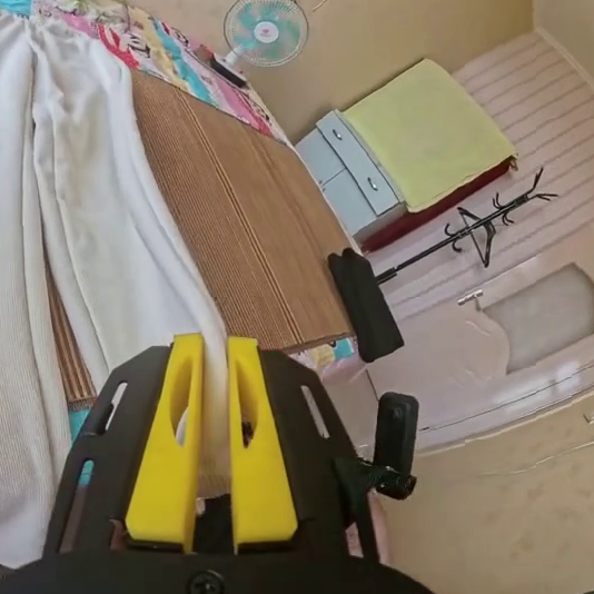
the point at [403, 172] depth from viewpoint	103.7 inches
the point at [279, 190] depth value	44.0 inches
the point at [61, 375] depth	9.4 inches
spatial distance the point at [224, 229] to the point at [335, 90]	100.0 inches
